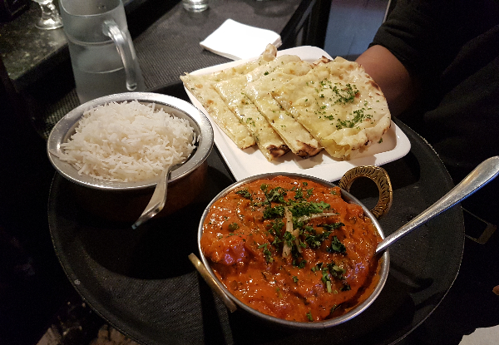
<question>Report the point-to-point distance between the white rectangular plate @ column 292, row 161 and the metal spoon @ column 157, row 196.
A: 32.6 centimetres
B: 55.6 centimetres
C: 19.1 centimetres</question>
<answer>C</answer>
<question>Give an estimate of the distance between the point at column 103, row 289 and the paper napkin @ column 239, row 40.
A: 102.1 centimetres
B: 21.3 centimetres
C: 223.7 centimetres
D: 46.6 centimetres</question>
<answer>D</answer>
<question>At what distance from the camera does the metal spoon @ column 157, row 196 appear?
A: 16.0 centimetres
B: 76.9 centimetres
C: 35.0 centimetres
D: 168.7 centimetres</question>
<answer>C</answer>
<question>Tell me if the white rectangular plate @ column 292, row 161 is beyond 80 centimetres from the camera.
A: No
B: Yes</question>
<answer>A</answer>
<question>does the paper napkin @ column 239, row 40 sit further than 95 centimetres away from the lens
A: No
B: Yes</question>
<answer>A</answer>
